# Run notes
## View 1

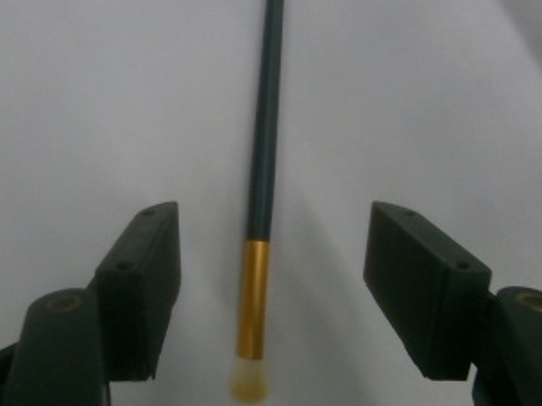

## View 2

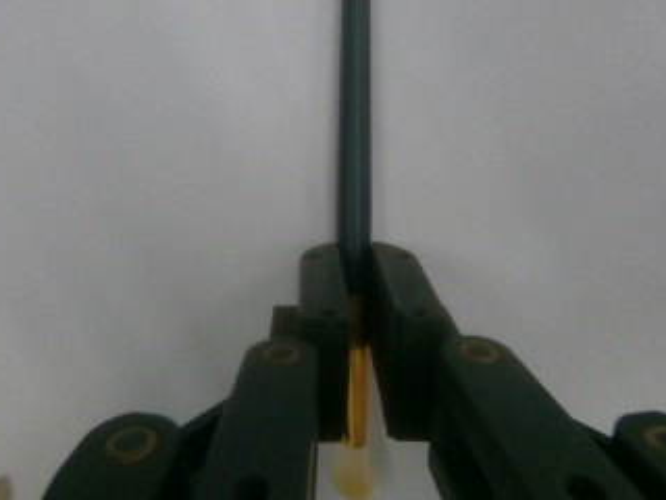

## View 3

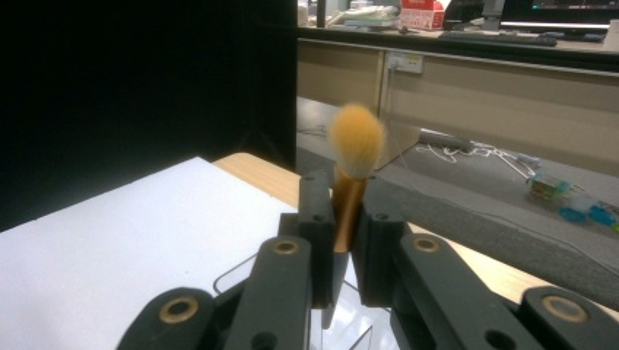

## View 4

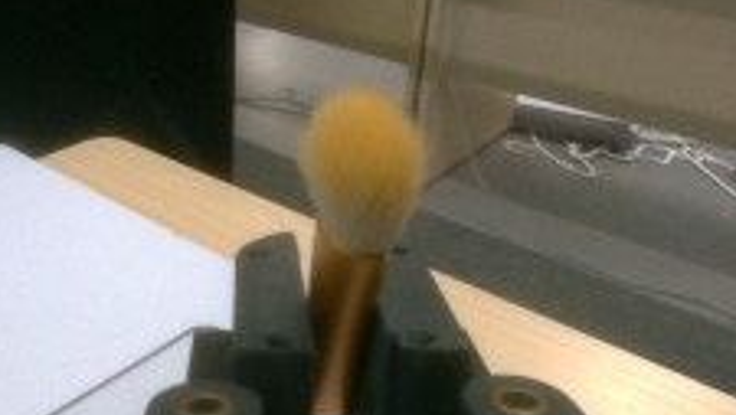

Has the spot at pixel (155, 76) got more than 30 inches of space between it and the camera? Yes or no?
Yes

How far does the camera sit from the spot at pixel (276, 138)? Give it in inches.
90.5

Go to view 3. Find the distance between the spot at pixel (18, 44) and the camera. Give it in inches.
26.3

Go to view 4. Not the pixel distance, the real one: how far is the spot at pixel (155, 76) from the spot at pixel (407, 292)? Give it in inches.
52.1

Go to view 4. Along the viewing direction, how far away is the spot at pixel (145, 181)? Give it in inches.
20.4

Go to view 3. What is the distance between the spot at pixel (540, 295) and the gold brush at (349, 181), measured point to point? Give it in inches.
1.8

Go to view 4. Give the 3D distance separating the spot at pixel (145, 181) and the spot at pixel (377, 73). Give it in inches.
79.4

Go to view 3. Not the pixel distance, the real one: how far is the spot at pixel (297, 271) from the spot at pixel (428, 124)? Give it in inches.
69.0

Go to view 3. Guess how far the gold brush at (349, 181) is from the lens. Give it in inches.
3.3

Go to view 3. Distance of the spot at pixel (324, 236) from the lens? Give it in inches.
3.1

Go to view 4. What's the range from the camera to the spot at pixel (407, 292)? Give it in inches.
3.5

